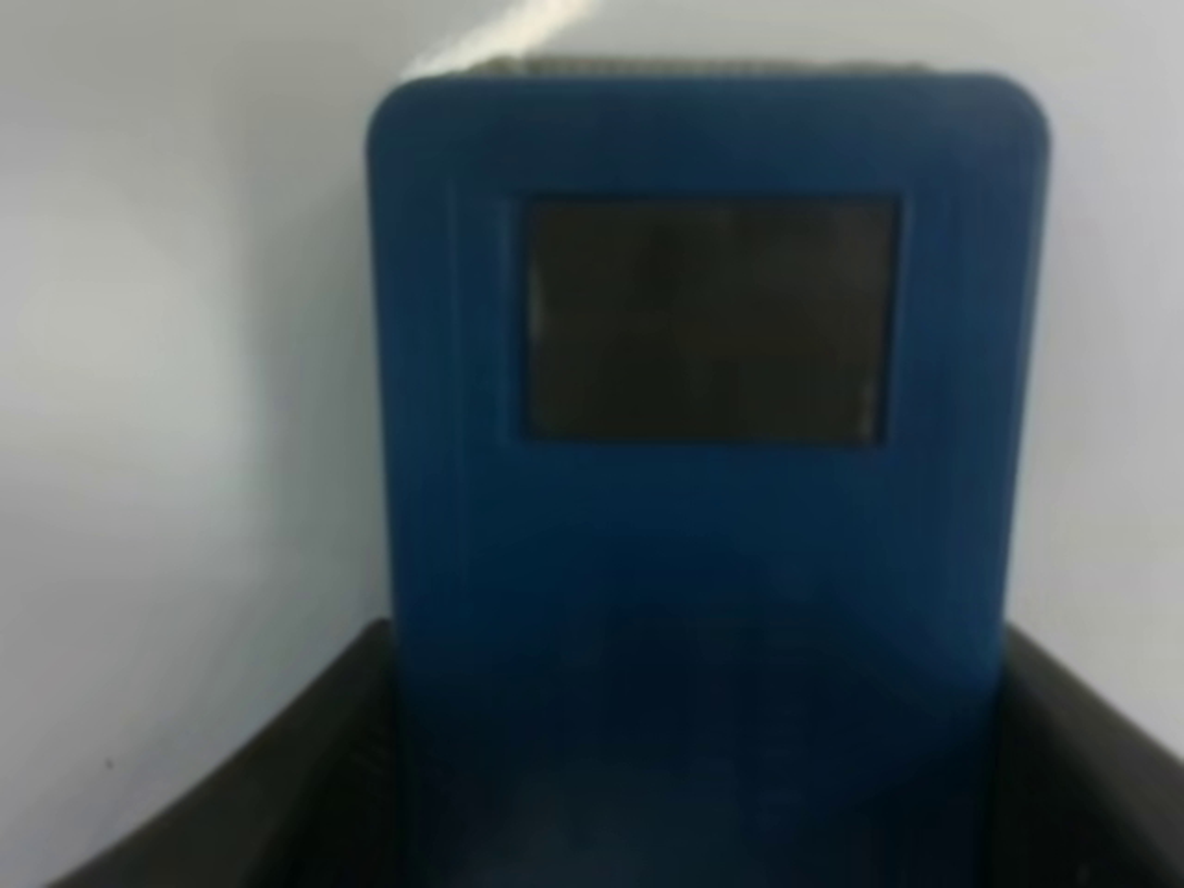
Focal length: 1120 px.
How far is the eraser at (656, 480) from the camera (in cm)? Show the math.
True size ≈ 5.9 cm
Edge pixels: (387, 480), (1014, 480)
Size in the image = 1014 − 387 = 627 px
Distance from the camera = focal length × true size ÷ size in the image = 1120 × 5.9 ÷ 627 = 10.5 cm
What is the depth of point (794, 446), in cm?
10.5
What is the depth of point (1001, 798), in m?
0.112
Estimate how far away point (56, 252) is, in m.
0.155
